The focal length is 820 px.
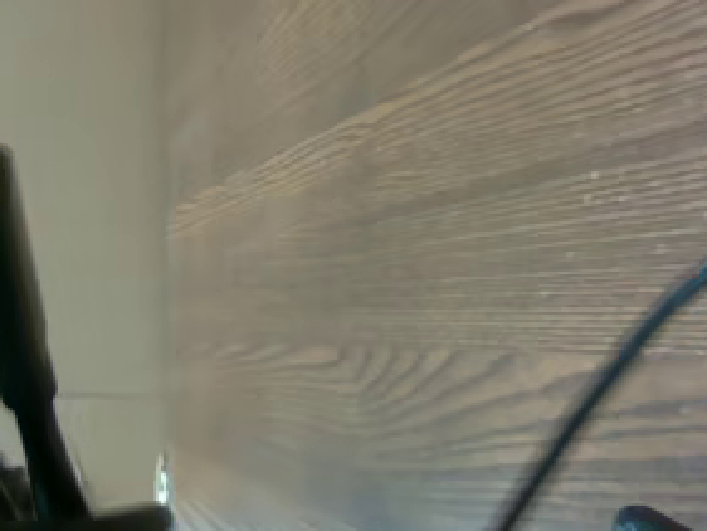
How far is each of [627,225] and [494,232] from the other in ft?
0.28

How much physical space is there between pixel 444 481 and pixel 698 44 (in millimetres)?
262

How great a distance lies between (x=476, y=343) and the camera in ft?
1.49

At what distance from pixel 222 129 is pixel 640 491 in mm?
569

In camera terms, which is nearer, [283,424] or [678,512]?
[678,512]

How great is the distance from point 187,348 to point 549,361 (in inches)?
22.40

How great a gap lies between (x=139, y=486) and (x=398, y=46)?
2.155 ft

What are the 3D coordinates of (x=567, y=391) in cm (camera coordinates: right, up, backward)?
(9.5, -5.7, -39.8)

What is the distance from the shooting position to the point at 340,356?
23.20 inches

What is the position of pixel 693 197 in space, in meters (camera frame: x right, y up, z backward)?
(0.128, 0.027, -0.341)

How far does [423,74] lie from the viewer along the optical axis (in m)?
0.50

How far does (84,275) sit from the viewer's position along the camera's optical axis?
96.3 cm

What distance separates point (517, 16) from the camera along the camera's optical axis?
43.2 cm

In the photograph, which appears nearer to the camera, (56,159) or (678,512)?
(678,512)

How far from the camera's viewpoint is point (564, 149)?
40.2 cm

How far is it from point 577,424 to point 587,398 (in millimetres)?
13

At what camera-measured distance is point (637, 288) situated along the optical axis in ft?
1.19

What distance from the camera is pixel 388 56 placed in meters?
0.54

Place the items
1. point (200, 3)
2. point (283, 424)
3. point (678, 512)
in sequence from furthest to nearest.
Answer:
1. point (200, 3)
2. point (283, 424)
3. point (678, 512)

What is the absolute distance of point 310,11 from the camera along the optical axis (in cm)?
64.4

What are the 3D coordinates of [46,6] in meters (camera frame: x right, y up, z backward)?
(-0.385, 0.327, -0.972)

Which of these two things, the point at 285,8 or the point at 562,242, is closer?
the point at 562,242

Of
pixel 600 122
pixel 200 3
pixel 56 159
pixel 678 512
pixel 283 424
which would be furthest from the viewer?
pixel 56 159
